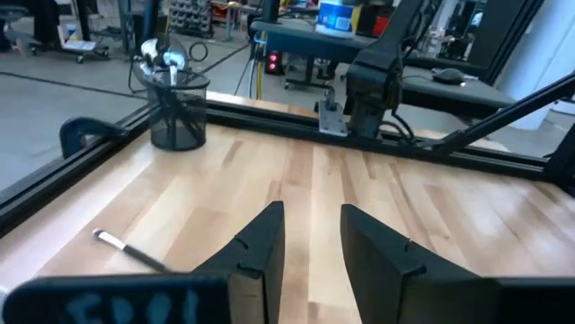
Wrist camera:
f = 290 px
Distance (pixel (363, 220), pixel (92, 106)) (inches) ... 115.8
Distance (pixel (448, 241), pixel (290, 198)) (inches) ... 7.7
Distance (pixel (149, 192), pixel (123, 256)) (inches) ... 3.8
